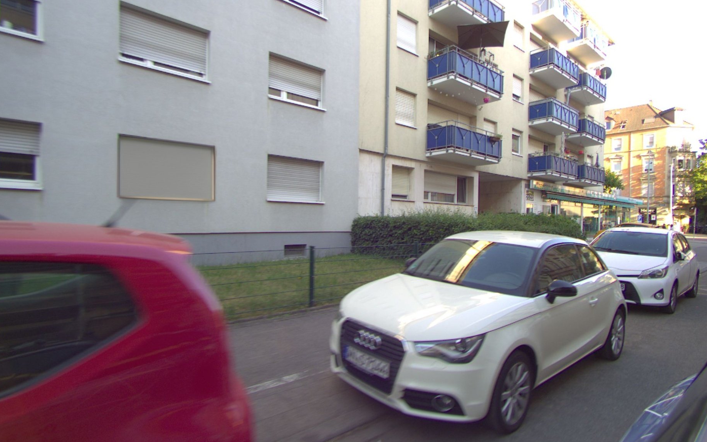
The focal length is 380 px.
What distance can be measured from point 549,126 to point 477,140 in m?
9.19

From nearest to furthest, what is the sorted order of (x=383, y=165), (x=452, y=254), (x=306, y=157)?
(x=452, y=254) < (x=306, y=157) < (x=383, y=165)

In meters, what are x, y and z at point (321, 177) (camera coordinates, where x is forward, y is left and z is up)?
(12.19, 1.02, 1.35)

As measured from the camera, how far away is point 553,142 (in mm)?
23771

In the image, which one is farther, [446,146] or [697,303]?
[446,146]

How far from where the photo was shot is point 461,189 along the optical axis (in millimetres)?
18007

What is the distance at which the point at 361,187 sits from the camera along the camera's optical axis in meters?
13.3

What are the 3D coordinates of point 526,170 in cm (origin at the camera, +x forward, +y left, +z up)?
(2097, -947, 263)

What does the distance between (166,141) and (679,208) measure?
71400 mm

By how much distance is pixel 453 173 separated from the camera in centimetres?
1731

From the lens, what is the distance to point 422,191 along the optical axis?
50.6 feet

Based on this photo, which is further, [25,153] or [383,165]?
[383,165]

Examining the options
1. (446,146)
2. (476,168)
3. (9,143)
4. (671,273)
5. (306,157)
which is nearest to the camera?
(671,273)

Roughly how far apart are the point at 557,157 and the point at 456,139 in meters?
9.26

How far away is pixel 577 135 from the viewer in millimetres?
24044

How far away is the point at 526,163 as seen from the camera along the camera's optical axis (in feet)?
68.8

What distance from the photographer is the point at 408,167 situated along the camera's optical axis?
15353 mm

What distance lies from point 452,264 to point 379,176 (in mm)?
9623

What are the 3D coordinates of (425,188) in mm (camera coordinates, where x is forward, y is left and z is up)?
(16096, -3044, 1319)

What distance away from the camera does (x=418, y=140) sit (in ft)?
49.5

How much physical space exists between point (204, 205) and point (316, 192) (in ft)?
12.0

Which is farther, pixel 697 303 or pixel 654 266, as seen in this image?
pixel 697 303

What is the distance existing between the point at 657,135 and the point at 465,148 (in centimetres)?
5830
